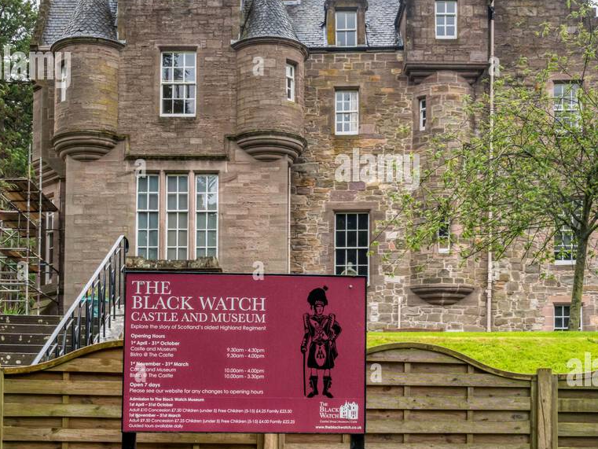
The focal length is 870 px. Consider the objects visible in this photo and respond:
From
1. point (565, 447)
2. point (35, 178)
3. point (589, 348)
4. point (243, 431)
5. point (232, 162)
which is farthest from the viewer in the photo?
point (35, 178)

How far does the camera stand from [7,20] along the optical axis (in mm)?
45156

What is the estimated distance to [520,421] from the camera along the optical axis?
30.8 feet

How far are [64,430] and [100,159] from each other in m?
16.5

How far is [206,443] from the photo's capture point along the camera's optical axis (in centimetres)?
943

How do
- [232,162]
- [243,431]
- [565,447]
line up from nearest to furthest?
[243,431] < [565,447] < [232,162]

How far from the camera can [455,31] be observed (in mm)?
25725

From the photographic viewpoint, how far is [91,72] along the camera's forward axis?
24875 mm

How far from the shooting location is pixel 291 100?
2510 centimetres

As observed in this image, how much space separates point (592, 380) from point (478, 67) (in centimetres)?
1738

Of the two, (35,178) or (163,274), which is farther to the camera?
(35,178)

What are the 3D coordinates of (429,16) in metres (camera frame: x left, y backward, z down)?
(-3.88, -25.71, -6.22)

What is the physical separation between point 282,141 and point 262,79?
6.09 feet

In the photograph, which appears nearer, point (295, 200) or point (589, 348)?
point (589, 348)

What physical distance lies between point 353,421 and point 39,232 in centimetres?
2170

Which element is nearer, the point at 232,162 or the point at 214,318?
the point at 214,318

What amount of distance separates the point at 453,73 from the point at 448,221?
5881mm

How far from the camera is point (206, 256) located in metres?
24.1

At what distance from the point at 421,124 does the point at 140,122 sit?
27.0 feet

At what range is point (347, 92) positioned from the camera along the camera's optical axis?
87.9 ft

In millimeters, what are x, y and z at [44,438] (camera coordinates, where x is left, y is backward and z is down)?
(2643, -9441, 2228)

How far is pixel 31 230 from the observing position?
3082cm

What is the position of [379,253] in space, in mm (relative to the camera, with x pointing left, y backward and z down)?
(-2383, -25868, 864)
